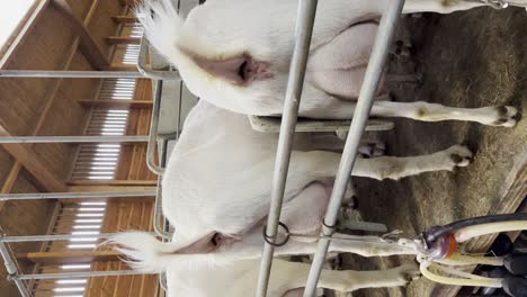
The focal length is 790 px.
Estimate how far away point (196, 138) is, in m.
3.20
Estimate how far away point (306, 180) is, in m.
2.95
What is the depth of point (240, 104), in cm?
272.9
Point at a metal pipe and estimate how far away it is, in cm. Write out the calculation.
Pixel: (79, 275)
Edges: (11, 277), (154, 273)
Span in pixels = √((154 - 11)² + (277 - 273)²) = 143 px
True span ≈ 75.0 cm
Distance from the camera = focal length × true span / span in pixels = 790 × 75.0 / 143 = 414.3 cm
